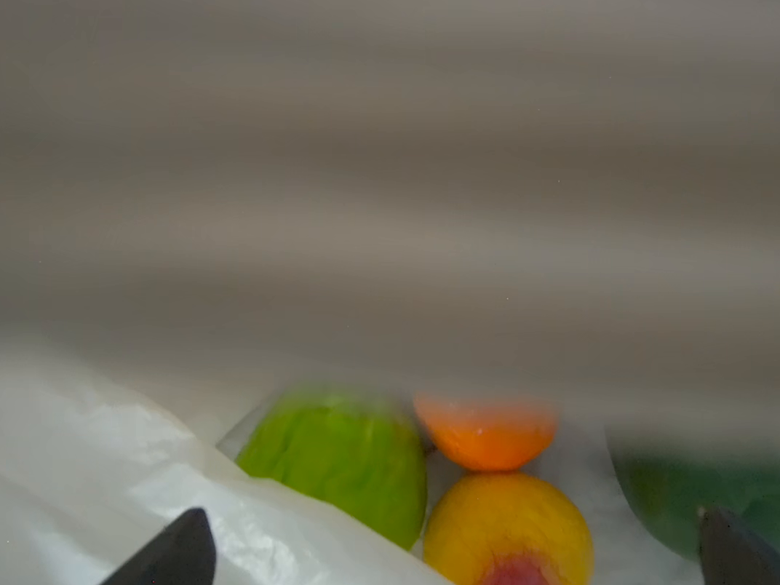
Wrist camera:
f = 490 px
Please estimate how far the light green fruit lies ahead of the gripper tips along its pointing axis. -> 8.6cm
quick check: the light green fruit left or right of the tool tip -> left
